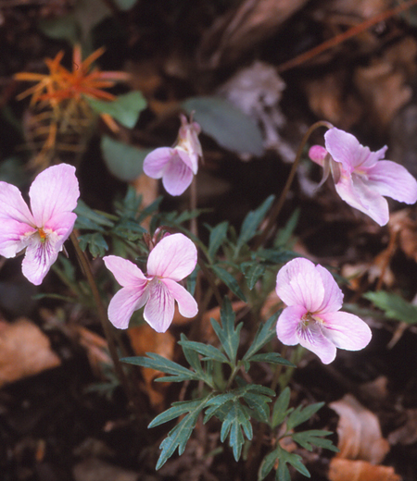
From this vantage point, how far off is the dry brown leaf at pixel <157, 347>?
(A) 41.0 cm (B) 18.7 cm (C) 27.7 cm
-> B
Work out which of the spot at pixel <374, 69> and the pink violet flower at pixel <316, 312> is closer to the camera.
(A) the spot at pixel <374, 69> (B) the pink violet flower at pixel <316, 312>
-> B
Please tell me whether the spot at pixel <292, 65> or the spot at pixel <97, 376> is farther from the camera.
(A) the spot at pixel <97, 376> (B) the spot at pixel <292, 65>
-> B
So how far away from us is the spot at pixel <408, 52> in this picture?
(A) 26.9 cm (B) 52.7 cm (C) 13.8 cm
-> A
